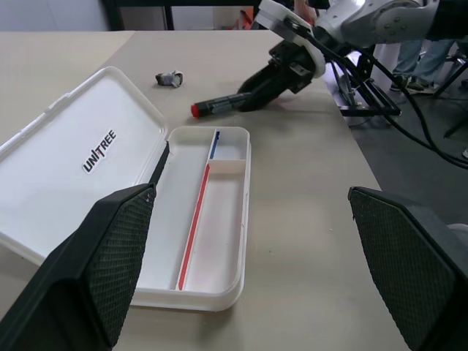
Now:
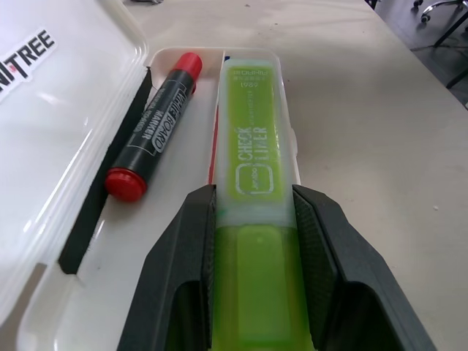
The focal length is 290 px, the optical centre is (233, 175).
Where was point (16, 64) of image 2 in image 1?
[100, 150]
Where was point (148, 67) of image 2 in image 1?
[167, 141]
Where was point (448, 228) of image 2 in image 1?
[343, 242]
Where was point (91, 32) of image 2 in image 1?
[135, 124]
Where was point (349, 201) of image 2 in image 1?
[285, 225]
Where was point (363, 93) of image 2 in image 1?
[311, 154]
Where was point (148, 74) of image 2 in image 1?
[167, 145]
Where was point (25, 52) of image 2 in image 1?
[103, 143]
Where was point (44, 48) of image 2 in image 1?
[111, 139]
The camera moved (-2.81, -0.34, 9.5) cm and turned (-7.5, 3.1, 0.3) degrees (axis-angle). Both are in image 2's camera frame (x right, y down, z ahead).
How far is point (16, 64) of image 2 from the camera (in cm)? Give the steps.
Same point in image 1: (100, 150)
Lens distortion: small
Without the rotation = (100, 150) rotated by (7.5, -3.1, -0.3) degrees = (77, 111)
Disparity in x = 77 − 16 = 61 px
Pixels from centre = 77 − 233 = -156 px
Depth = (focal length × move right − pixels from centre × move ahead) ÷ disparity = (290 × (-2.81) − (-156) × 9.5) ÷ 61 = (-814.9 − (-1482)) ÷ 61 = 667.1 ÷ 61 = 10.9 cm
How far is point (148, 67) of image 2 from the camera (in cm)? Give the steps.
Same point in image 1: (167, 141)
Lens distortion: small
Without the rotation = (167, 141) rotated by (7.5, -3.1, -0.3) degrees = (148, 101)
Disparity in y = 101 − 67 = 34 px
Pixels from centre = 101 − 175 = -74 px
Depth = (focal length × move down − pixels from centre × move ahead) ÷ disparity = (290 × (-0.34) − (-74) × 9.5) ÷ 34 = (-98.6 − (-703)) ÷ 34 = 604.4 ÷ 34 = 17.8 cm
